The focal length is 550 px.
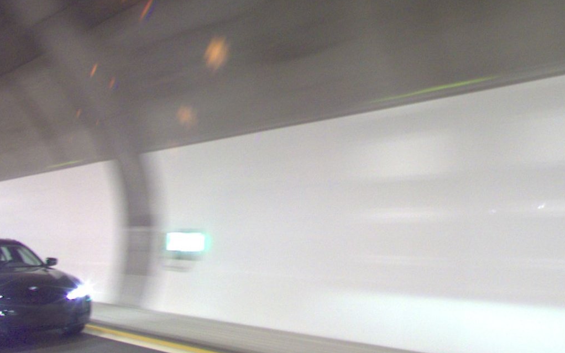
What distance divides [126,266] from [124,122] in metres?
2.89

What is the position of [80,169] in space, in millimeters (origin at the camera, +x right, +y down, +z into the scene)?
(-4559, -124, 13103)

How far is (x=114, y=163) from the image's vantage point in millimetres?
11971

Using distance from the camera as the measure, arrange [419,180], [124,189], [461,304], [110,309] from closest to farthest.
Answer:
[461,304], [419,180], [110,309], [124,189]

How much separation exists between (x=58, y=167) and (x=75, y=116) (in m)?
2.06

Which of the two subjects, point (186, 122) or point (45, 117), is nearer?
point (186, 122)

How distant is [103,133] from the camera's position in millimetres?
11890

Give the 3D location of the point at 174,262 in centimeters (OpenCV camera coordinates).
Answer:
(-202, 159, 1057)

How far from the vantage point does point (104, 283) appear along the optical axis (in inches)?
483

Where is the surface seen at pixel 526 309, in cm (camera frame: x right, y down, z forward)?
(262, 138, 561)

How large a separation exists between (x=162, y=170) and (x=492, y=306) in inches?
272

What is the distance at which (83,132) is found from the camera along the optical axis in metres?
12.4

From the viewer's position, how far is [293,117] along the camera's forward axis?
26.9 feet

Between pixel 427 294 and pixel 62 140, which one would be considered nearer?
pixel 427 294

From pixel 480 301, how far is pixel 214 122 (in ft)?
17.2

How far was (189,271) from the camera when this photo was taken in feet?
33.3

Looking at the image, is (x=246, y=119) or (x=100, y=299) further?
(x=100, y=299)

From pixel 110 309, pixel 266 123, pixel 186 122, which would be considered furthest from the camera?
pixel 110 309

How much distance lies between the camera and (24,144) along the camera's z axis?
1462cm

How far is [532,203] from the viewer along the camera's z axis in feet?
19.1

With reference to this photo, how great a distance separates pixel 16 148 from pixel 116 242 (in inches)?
185

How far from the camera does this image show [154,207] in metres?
11.3

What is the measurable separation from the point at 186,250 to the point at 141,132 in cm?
243
